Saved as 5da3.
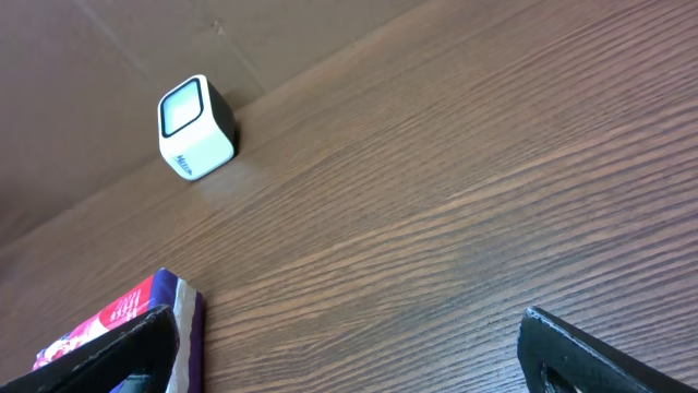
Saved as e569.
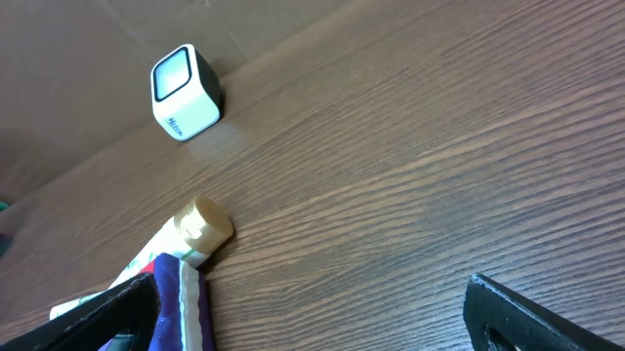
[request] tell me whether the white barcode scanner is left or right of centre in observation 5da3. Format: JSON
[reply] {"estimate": "left"}
